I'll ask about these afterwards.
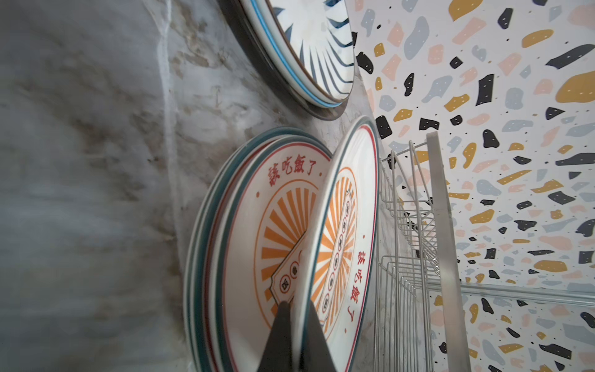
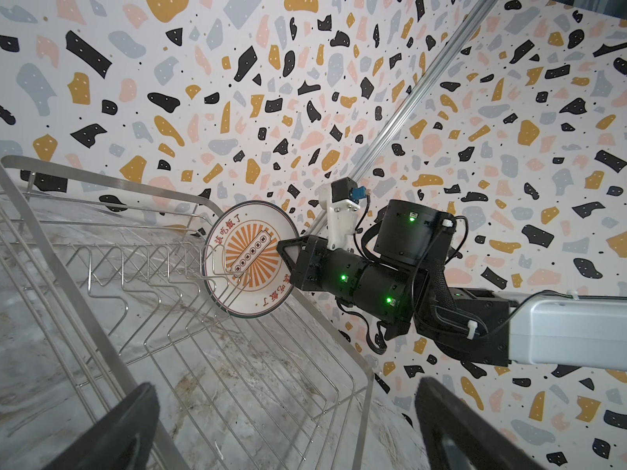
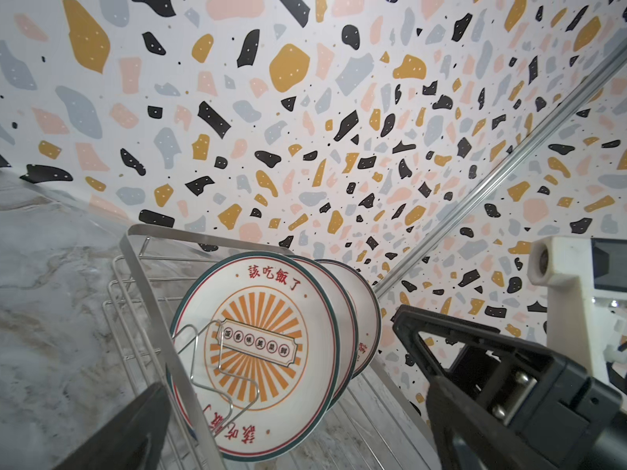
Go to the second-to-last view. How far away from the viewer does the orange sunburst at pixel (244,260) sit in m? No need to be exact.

0.43 m.

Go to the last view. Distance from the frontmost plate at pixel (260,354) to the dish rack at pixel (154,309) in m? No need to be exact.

0.11 m.

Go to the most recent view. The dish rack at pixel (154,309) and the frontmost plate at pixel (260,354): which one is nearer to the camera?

The dish rack.

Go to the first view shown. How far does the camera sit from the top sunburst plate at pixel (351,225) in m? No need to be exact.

0.18 m.

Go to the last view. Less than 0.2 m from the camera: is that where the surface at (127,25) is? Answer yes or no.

No.

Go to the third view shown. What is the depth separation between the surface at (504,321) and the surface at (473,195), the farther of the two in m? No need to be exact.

0.11 m.

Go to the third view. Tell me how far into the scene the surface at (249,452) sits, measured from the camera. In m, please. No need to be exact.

0.22 m.

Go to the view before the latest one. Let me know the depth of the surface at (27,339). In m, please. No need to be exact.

0.21 m.

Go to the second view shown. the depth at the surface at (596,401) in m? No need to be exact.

0.56 m.

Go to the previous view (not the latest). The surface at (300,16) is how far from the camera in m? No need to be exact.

0.51 m.

